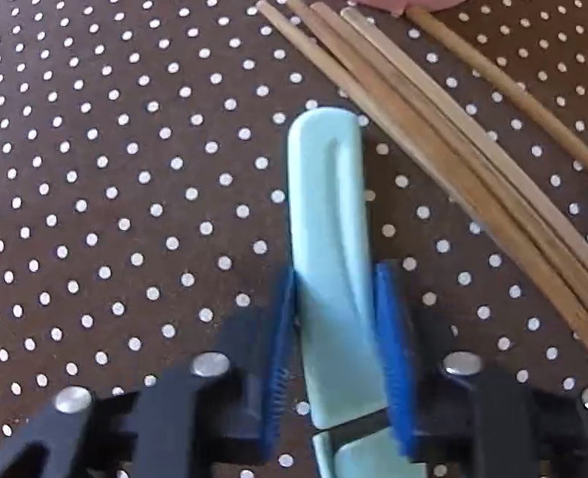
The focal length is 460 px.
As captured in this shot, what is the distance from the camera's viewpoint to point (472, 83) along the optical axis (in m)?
0.137

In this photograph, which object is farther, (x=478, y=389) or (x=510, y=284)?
(x=510, y=284)

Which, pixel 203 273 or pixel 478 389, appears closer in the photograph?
pixel 478 389

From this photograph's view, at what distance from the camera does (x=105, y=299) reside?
125mm

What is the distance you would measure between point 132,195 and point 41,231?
0.112ft

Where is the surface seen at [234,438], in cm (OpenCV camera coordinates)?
(-1.0, 3.4, 7.1)

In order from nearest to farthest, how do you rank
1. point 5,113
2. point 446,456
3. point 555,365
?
point 446,456
point 555,365
point 5,113

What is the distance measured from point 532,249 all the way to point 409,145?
0.156ft

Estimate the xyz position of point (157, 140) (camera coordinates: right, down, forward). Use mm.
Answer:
(-43, -30, 136)

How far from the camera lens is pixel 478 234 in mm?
125

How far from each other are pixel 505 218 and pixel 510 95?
0.046 metres

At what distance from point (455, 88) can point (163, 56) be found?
0.101m

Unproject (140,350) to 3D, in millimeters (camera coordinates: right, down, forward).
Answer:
(-43, 32, 121)

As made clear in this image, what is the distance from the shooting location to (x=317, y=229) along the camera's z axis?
0.385 ft

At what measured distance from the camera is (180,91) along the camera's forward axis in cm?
14.1

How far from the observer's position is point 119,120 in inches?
5.51

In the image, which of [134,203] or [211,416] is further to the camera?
[134,203]

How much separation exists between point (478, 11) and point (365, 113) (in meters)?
0.066

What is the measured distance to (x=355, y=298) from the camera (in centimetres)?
11.4

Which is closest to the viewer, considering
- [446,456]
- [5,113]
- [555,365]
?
[446,456]

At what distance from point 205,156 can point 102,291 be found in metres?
0.051

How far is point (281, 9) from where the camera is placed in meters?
0.147

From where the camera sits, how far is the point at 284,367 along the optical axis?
9.2 cm
